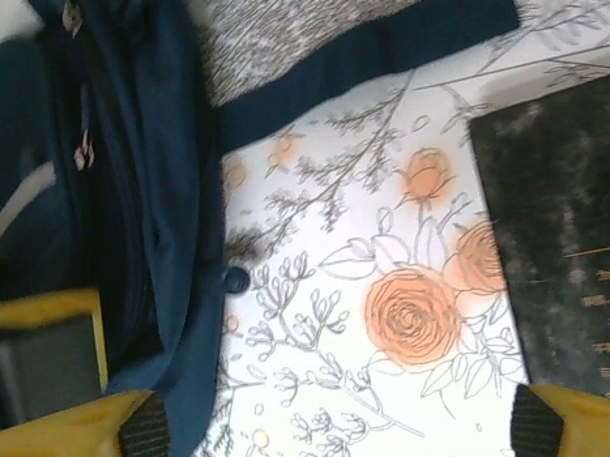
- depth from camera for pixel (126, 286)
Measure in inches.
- 9.2 in
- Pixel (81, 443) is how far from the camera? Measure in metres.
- 0.075 m
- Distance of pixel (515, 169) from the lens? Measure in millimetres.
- 162 mm
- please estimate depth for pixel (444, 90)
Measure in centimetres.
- 19.0 cm
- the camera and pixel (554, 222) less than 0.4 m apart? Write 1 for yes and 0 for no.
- 1
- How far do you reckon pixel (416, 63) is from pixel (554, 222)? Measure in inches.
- 3.2 in
